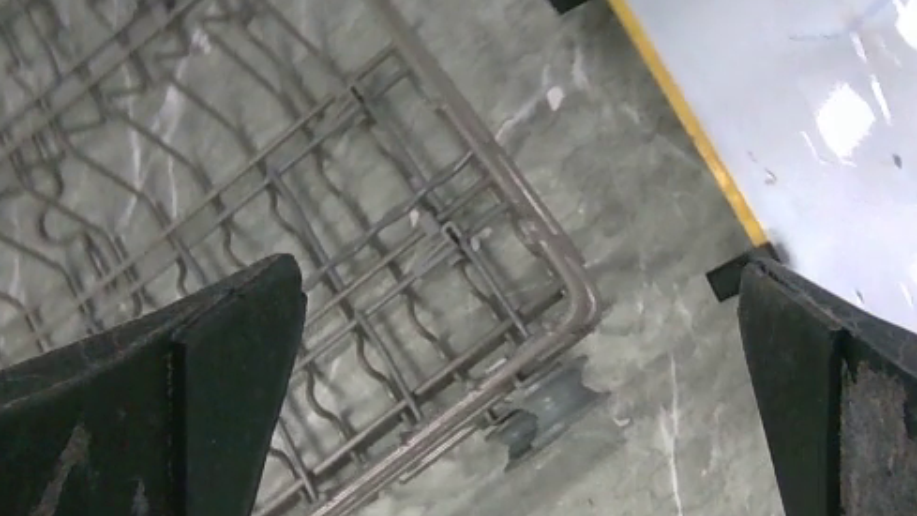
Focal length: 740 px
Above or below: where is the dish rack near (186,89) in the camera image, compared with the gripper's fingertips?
above

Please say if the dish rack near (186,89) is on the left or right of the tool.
left

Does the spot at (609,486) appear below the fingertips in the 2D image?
yes

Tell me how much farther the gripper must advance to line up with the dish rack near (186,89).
about 200mm

